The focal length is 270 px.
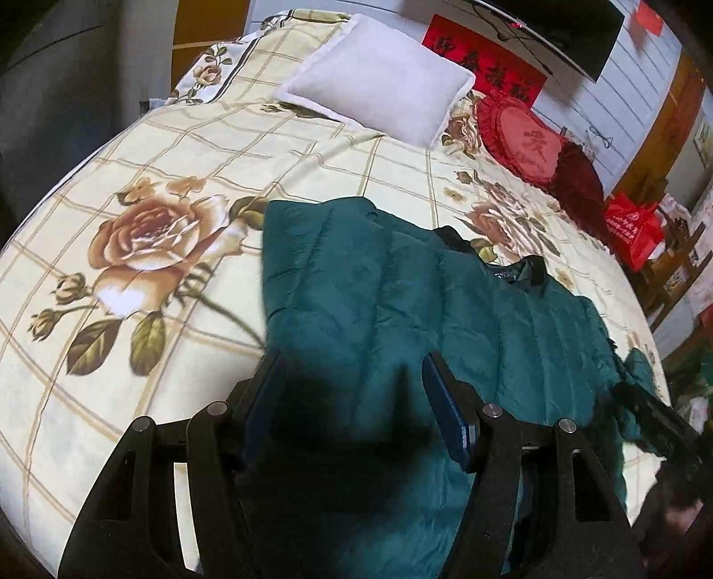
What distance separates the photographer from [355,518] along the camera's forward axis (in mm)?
115

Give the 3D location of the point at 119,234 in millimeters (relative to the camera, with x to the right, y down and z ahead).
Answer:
(-254, -61, 214)

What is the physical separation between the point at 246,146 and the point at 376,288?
0.341 metres

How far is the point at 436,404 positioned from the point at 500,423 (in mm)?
31

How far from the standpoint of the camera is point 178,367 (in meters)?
0.165

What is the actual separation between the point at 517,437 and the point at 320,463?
0.110 m

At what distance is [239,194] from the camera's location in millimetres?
290

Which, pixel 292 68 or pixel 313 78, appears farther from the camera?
pixel 292 68

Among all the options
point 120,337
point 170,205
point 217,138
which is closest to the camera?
point 120,337

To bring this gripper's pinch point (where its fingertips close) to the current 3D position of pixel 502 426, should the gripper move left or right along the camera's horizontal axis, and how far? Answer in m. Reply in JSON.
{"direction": "right", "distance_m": 0.045}

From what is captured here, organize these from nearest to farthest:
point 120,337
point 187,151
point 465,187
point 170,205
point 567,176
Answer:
point 120,337, point 170,205, point 187,151, point 465,187, point 567,176

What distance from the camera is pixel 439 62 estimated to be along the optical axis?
520 millimetres

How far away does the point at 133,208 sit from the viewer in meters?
0.238

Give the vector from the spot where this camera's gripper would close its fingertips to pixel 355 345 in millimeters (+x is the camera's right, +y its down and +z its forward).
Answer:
(2, -2, 32)

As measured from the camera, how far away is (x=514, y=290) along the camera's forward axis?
22.9 centimetres

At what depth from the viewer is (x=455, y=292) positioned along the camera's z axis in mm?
201

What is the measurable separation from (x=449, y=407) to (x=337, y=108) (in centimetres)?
62.6

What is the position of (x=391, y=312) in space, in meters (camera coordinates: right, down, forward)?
(0.025, 0.014, 0.178)

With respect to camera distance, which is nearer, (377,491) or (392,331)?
(377,491)

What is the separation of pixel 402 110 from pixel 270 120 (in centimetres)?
29.4

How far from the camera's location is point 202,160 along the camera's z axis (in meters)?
0.314

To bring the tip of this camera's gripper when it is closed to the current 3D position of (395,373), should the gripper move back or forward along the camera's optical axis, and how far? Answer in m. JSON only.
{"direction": "forward", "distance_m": 0.028}

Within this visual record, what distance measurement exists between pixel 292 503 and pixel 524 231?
537mm

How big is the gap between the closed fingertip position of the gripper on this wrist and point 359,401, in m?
0.034

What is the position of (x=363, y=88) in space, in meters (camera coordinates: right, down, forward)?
(0.024, -0.454, 0.492)

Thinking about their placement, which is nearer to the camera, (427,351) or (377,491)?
(377,491)

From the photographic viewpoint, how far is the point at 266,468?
0.123 meters
